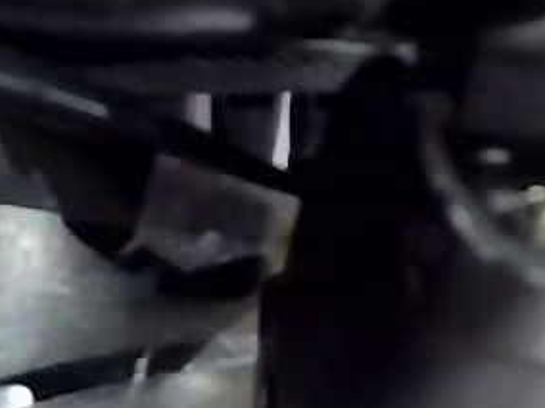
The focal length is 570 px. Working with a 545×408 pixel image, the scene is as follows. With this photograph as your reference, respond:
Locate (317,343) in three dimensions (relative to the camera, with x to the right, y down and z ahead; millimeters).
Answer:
(4, 14, 57)

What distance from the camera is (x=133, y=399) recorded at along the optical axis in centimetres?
10.2

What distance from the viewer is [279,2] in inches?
1.78

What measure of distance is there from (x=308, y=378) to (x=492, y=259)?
2.4cm

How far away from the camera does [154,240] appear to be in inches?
3.09

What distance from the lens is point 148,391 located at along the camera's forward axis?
10.2 cm

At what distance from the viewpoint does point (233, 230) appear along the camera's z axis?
0.262 feet

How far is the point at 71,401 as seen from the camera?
10.0cm

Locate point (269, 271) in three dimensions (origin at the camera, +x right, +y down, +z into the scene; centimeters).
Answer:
(0.0, 1.1, 9.1)

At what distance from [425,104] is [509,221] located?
1.1cm

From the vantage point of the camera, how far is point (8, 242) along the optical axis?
7.8cm

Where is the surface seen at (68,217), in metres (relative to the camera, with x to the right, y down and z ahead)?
(-0.027, 0.002, 0.074)

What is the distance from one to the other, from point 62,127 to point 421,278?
0.043 m

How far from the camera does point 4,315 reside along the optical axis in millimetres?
85

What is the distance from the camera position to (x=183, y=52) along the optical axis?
0.170ft
